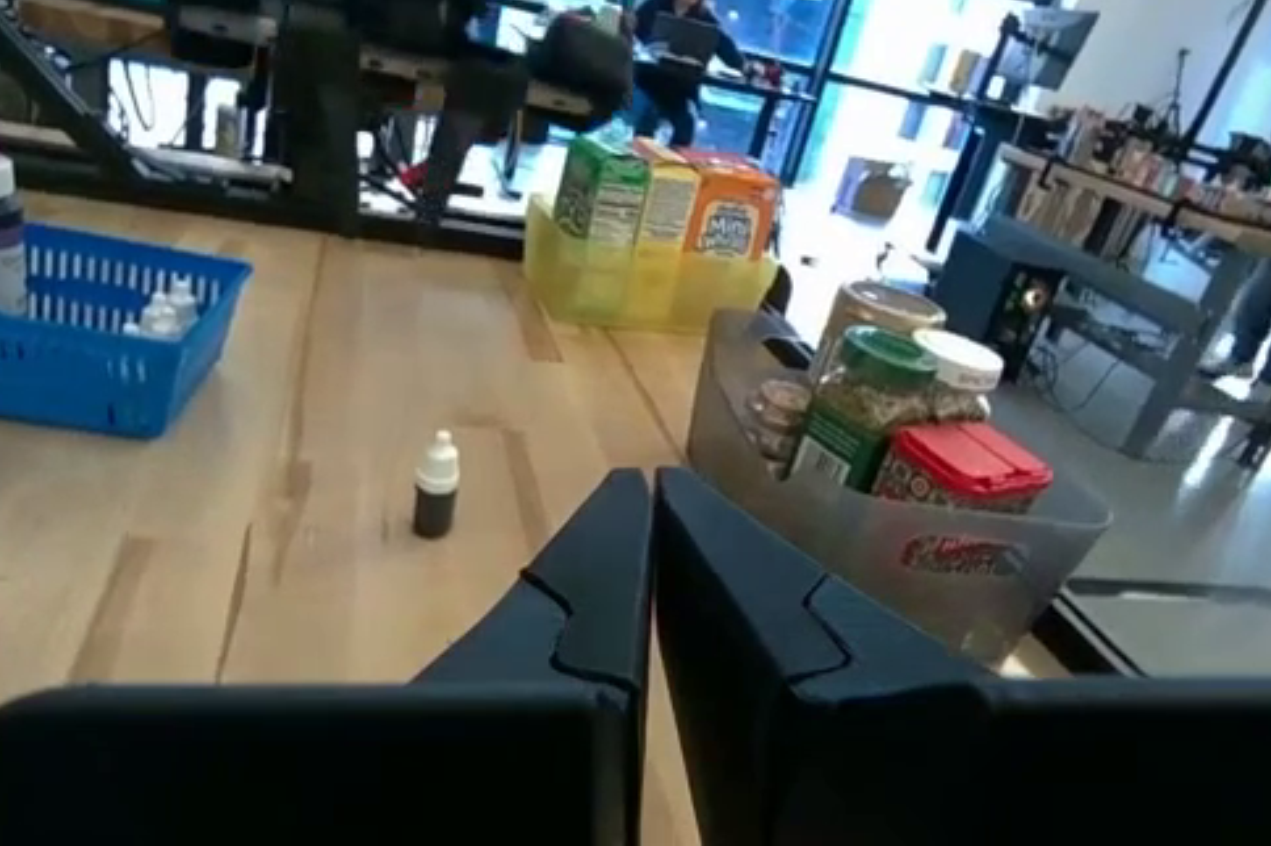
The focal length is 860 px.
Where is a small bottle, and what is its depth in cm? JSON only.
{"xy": [437, 474], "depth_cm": 36.9}
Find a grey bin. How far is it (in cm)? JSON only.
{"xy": [967, 571], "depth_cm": 34.3}
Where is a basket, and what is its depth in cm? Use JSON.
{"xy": [45, 369], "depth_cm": 36.3}
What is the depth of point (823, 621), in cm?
6.6
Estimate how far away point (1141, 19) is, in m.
3.681
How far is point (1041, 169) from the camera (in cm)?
348.4
